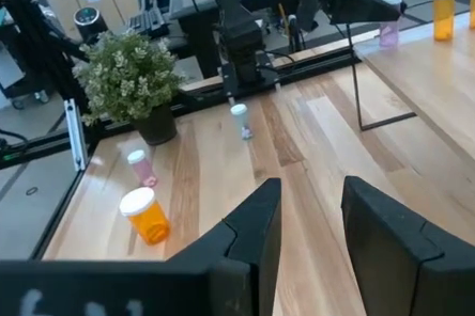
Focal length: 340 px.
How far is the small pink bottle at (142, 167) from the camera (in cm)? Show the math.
Real size ≈ 6.8 cm
Edge pixels: (133, 151), (152, 186)
Apparent size = √((152 - 133)² + (186 - 151)²) = 40 px
Depth = focal length · real size / apparent size = 340 · 6.8 / 40 = 57.8 cm
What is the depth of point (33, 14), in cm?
62.7
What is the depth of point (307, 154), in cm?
55.1
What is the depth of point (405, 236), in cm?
6.6
